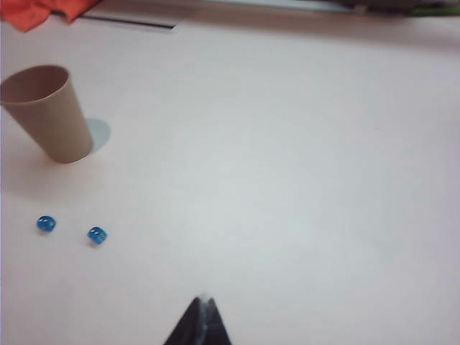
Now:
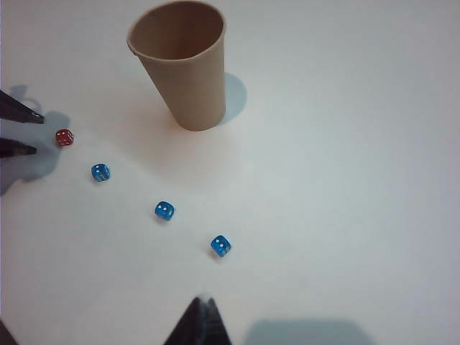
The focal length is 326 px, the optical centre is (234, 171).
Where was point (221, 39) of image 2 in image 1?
[68, 84]
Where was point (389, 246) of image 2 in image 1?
[221, 202]
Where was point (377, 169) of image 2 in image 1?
[210, 157]
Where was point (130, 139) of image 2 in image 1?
[11, 180]
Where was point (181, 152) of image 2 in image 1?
[57, 179]
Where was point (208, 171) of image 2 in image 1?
[82, 188]
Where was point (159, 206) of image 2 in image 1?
[40, 220]
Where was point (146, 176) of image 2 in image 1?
[27, 204]
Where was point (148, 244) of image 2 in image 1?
[34, 252]
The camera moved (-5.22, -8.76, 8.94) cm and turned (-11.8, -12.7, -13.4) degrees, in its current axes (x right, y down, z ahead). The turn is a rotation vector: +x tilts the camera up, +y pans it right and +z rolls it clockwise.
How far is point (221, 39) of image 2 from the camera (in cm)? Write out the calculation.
Match in image 1: (68, 84)
Lens distortion: small
Corrected for the turn = (68, 84) rotated by (11.8, 12.7, 13.4) degrees = (172, -12)
Shift in y = -12 - 39 = -51 px
Pixels from centre = -12 - 171 = -183 px
Depth = (focal length * move down - pixels from centre * move ahead) / shift = (326 * (-8.76) - (-183) * 8.94) / (-51) = (-2855.76 - (-1636.02)) / (-51) = -1219.74 / (-51) = 23.9 cm
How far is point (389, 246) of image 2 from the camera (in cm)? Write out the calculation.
Match in image 1: (221, 202)
Lens distortion: small
Corrected for the turn = (221, 202) rotated by (11.8, 12.7, 13.4) degrees = (295, 140)
Shift in y = 140 - 246 = -106 px
Pixels from centre = 140 - 171 = -31 px
Depth = (focal length * move down - pixels from centre * move ahead) / shift = (326 * (-8.76) - (-31) * 8.94) / (-106) = (-2855.76 - (-277.14)) / (-106) = -2578.62 / (-106) = 24.3 cm
